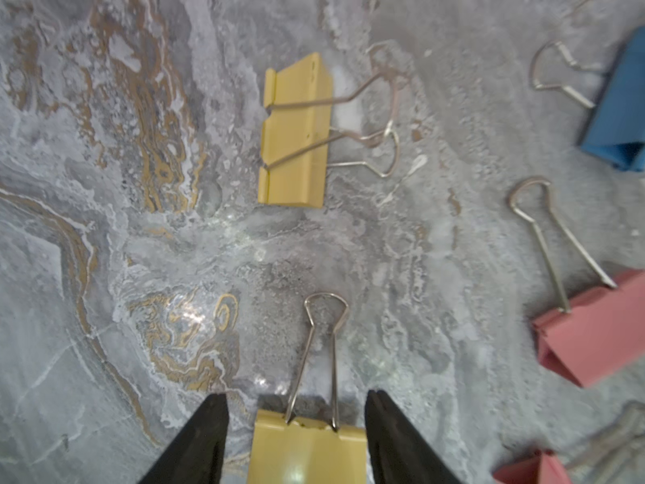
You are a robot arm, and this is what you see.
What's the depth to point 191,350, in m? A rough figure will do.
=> Around 0.12 m.
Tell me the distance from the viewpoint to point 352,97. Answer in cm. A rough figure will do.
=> Around 12 cm.
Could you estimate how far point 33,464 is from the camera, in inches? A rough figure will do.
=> Around 4 in.
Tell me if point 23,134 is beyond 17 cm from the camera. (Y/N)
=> N.
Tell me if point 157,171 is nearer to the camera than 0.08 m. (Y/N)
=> N.
